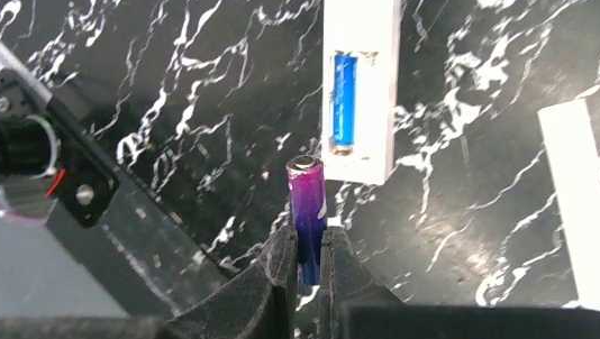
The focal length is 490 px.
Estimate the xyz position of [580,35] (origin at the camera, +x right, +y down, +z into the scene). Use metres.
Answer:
(0.188, -0.090, 0.313)

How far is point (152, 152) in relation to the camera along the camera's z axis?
481 mm

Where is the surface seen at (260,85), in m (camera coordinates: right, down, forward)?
(-0.033, -0.072, 0.423)

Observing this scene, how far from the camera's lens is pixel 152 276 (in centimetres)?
49.6

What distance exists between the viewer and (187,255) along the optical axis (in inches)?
18.70

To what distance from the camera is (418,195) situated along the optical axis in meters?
0.370

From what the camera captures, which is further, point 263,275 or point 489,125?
point 489,125

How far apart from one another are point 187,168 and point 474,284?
275 millimetres

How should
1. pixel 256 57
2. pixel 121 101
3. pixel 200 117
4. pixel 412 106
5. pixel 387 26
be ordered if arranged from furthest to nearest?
pixel 121 101
pixel 200 117
pixel 256 57
pixel 412 106
pixel 387 26

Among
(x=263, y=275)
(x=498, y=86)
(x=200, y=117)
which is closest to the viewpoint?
(x=263, y=275)

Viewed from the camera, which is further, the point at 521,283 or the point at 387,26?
the point at 521,283

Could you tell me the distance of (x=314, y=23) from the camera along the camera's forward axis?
0.397 meters

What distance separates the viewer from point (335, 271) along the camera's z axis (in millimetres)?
102

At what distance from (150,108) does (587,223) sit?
388 millimetres

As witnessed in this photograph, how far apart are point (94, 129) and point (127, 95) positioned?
0.056m

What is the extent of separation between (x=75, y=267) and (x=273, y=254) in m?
0.496

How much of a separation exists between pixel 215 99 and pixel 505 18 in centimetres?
25.0

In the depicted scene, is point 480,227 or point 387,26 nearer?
point 387,26

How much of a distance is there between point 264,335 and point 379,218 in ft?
1.064

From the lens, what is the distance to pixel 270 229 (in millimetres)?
432

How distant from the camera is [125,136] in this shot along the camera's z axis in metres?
0.495

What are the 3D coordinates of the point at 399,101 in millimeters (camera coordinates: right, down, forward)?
(77, -52, 371)

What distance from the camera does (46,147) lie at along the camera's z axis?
513 mm
